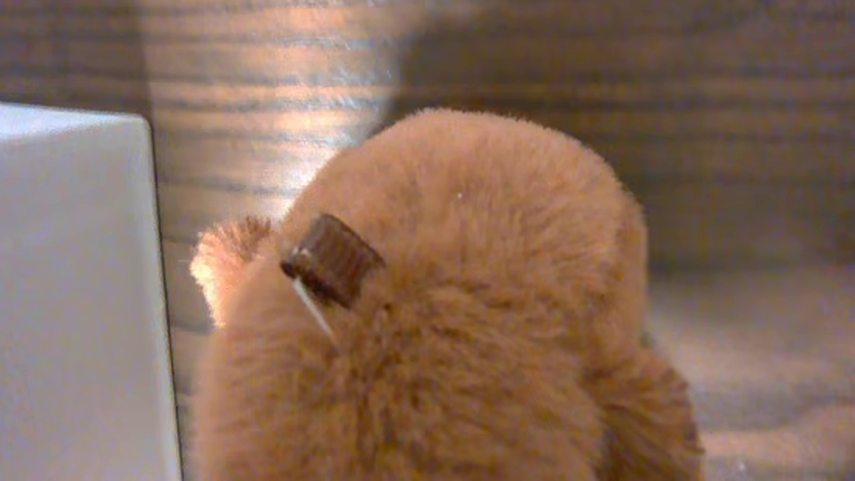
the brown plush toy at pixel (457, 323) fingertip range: 4.1 centimetres
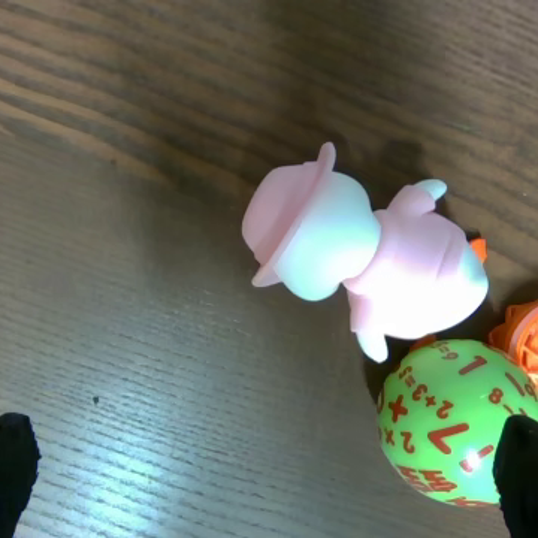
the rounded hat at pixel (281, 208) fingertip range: 10.6 centimetres
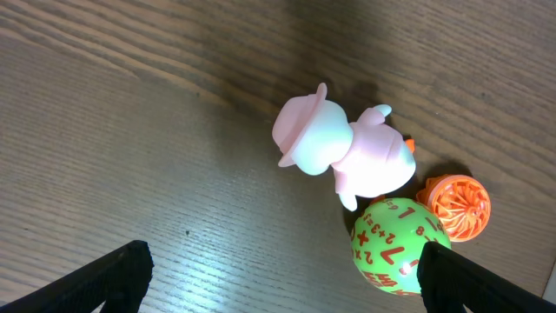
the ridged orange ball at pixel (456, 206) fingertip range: 18.0 centimetres
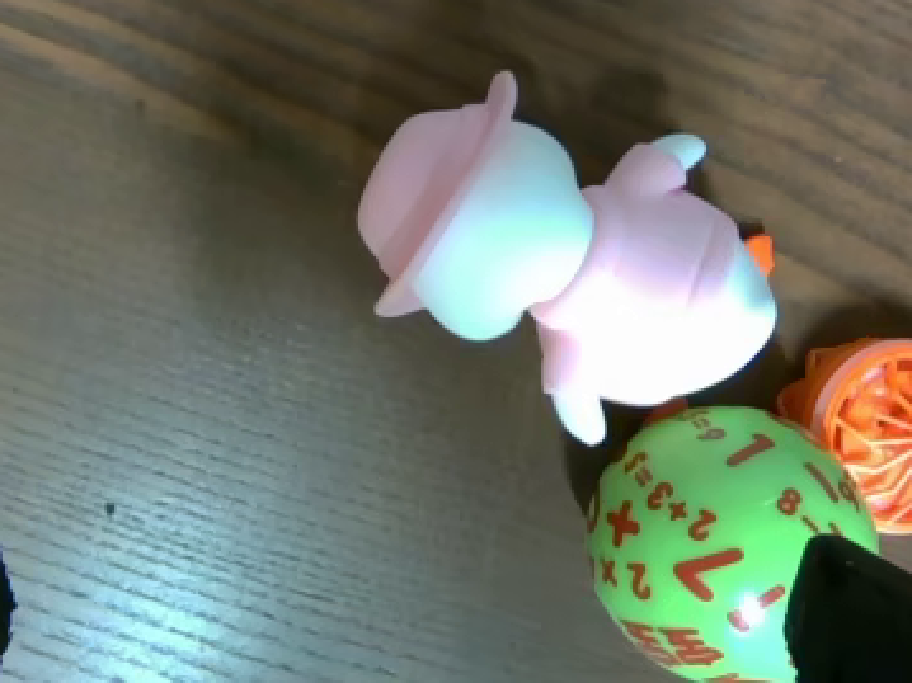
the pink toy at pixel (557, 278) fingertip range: 10.7 centimetres
